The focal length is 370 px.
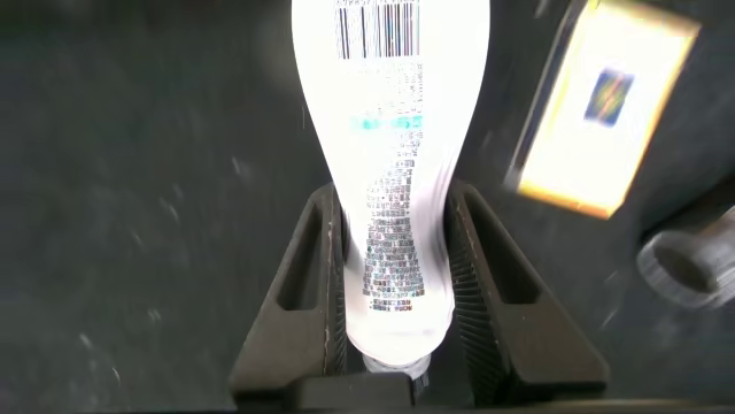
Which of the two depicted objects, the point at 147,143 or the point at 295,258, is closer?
the point at 295,258

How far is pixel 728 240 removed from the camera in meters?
0.195

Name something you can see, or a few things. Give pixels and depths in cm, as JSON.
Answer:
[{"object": "bottle", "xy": [391, 173], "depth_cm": 9.8}]

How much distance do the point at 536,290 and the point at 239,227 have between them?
0.161 meters

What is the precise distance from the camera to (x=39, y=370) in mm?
202

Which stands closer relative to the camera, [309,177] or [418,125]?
[418,125]

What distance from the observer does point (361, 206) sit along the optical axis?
0.102 meters

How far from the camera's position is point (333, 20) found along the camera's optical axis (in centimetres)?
8.4

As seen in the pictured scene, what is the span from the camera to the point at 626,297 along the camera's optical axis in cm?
23.7

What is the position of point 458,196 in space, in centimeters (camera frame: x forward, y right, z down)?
(10.7, 2.8, -0.3)

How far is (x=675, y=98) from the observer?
0.210m

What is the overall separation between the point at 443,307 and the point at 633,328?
8.03 inches

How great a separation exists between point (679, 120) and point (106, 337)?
347mm

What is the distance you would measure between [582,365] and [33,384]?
0.881 ft

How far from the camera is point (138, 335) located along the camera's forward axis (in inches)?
8.03

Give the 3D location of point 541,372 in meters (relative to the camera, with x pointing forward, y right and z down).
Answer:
(0.064, 0.031, 0.029)

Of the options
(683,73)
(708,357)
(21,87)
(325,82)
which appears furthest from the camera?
(708,357)

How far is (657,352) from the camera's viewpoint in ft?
0.807
